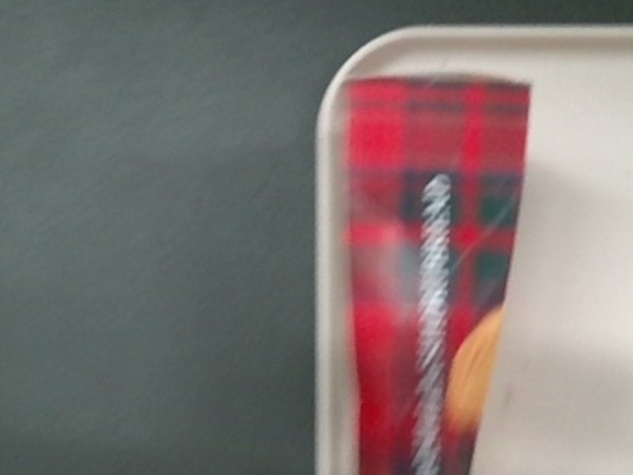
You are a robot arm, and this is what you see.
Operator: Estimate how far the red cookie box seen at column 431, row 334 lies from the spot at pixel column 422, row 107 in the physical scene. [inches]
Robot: That's roughly 2.1 in.
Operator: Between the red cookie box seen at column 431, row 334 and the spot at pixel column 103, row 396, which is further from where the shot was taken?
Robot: The spot at pixel column 103, row 396, I'd say.
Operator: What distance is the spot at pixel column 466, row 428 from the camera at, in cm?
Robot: 17.1 cm from the camera.
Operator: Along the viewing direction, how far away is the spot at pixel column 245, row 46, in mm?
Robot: About 265 mm.
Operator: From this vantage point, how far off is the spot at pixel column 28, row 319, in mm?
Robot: 271 mm or so.
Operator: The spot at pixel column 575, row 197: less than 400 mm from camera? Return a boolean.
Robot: true
